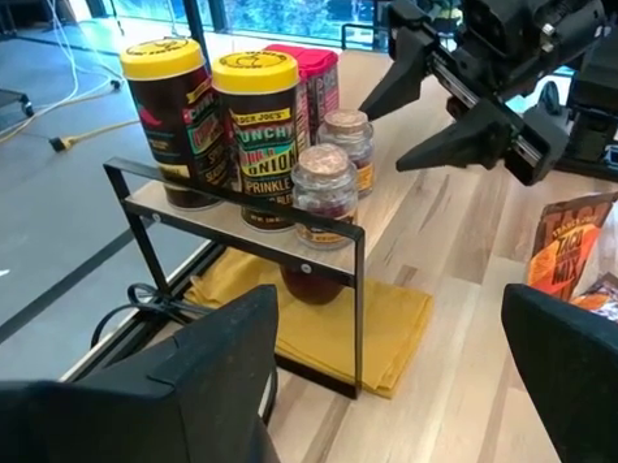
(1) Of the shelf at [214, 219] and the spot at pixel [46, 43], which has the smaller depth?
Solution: the shelf at [214, 219]
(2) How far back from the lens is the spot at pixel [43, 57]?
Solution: 359 cm
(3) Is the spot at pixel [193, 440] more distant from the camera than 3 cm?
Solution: yes
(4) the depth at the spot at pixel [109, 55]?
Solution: 352 cm
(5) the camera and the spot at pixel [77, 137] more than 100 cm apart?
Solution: yes
